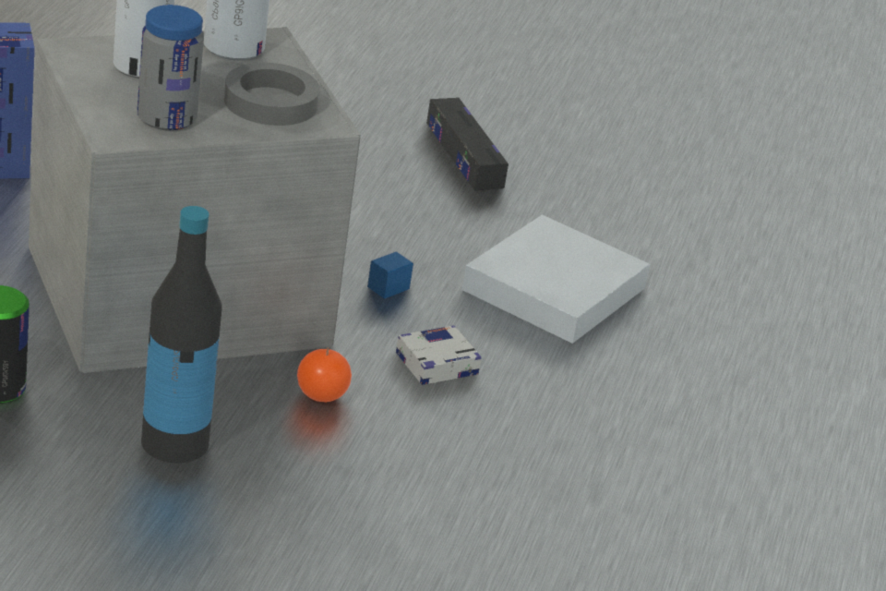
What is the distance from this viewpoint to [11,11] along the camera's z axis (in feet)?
10.811

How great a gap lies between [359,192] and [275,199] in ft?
1.583

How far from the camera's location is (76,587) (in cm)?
222.2

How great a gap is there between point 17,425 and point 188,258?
12.18 inches

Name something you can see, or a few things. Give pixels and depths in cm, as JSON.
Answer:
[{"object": "box", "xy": [467, 144], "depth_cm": 304.9}]

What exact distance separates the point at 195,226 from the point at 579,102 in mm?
1137

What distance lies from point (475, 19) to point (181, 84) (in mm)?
1151

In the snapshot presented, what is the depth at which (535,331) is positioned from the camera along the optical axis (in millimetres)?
2744

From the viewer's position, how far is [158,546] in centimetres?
229.4

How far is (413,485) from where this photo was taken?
2442mm

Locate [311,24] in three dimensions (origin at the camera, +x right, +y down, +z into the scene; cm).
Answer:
(-20.5, -42.3, 339.7)

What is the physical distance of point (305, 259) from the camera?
256.5 cm

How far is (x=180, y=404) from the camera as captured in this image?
2.375 metres

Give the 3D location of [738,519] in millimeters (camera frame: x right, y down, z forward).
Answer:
(336, 254, 2470)

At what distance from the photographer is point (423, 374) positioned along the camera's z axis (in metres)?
2.601

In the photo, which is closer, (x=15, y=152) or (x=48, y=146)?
(x=48, y=146)

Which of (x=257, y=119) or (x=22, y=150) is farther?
(x=22, y=150)

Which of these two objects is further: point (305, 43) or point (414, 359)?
point (305, 43)
